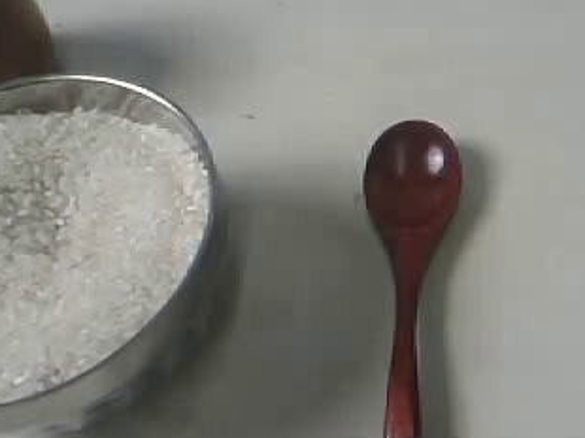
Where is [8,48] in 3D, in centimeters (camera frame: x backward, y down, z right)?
(-41.6, -7.1, -11.8)

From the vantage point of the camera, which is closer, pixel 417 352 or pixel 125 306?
pixel 125 306

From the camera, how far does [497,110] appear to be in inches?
15.53

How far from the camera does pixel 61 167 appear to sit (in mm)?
360

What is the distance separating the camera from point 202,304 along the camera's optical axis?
0.32 metres

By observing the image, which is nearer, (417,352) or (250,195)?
(417,352)

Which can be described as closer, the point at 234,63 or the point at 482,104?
the point at 482,104

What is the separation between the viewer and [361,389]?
33.3cm

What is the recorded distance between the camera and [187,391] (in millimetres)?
349

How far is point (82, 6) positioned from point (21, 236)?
7.25 inches

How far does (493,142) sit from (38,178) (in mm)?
179

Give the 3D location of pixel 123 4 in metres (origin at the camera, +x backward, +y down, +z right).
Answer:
(-0.486, -0.106, -0.083)

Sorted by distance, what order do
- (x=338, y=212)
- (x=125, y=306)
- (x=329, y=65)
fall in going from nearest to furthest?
(x=125, y=306)
(x=338, y=212)
(x=329, y=65)

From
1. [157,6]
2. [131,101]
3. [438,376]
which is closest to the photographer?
[438,376]

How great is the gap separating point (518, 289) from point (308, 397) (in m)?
0.09

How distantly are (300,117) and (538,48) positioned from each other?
0.11m

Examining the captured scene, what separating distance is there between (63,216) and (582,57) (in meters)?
0.23

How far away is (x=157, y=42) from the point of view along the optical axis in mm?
465

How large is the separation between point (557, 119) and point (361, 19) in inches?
4.42

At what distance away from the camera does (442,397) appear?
1.062 ft

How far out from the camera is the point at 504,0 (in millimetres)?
432

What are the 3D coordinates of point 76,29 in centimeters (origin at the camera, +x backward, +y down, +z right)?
(-48.3, -9.3, -10.5)

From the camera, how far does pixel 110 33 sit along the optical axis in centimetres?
47.6
